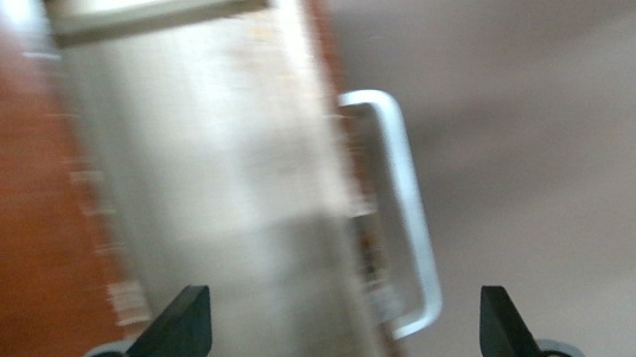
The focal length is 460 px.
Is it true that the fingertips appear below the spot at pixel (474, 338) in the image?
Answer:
No.
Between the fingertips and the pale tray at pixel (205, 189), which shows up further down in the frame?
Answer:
In the frame, the fingertips appear further down.
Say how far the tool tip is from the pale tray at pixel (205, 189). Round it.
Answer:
17cm, roughly.
